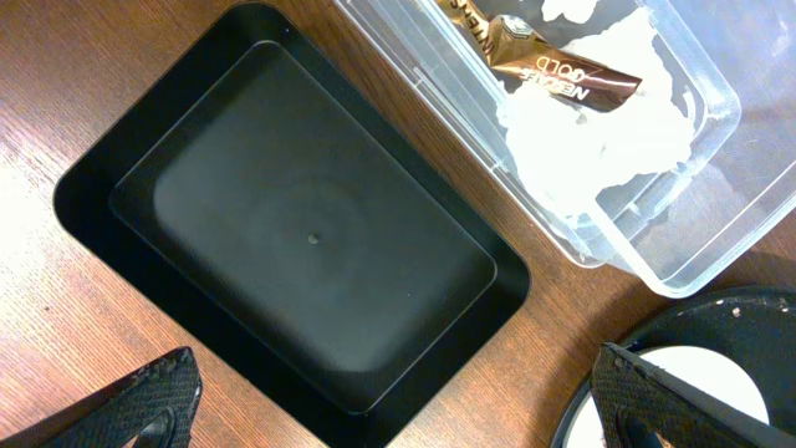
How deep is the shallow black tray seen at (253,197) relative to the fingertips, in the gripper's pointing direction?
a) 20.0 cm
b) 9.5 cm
a)
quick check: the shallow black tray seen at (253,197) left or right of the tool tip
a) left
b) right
a)
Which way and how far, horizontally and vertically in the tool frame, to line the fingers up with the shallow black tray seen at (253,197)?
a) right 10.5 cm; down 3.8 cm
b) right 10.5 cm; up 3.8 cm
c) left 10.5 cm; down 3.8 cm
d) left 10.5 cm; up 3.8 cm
c)
